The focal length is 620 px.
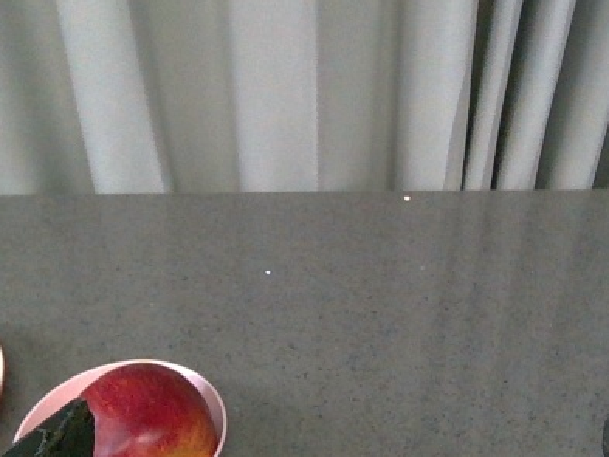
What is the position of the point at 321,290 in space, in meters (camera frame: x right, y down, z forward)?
(0.015, 0.055, 0.541)

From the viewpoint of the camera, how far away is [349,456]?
0.38 m

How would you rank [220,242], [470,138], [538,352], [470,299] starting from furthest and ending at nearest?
1. [470,138]
2. [220,242]
3. [470,299]
4. [538,352]

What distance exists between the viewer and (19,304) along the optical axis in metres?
0.53

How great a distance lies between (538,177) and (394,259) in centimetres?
24.6

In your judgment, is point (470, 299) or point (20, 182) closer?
point (470, 299)

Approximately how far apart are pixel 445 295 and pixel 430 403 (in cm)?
13.7

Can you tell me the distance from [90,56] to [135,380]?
1.412 feet

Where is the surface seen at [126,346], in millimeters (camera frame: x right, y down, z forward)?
(-139, 92, 474)

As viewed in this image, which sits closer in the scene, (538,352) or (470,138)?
(538,352)

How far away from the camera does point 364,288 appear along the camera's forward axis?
54.4 cm

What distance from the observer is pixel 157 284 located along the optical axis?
1.809ft

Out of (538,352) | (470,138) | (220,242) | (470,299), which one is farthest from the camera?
(470,138)

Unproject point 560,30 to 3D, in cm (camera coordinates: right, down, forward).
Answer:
(24.5, -18.9, 60.8)

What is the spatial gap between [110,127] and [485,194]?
0.43 meters

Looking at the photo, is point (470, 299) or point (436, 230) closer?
point (470, 299)

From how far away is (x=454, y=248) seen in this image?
0.61m

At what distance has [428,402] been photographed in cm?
41.8

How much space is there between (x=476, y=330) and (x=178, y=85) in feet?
1.35

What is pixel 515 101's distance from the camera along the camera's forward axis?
66.3 cm

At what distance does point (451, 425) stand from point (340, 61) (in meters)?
0.40

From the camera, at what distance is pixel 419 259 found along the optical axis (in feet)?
1.94

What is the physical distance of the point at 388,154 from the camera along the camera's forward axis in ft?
2.32
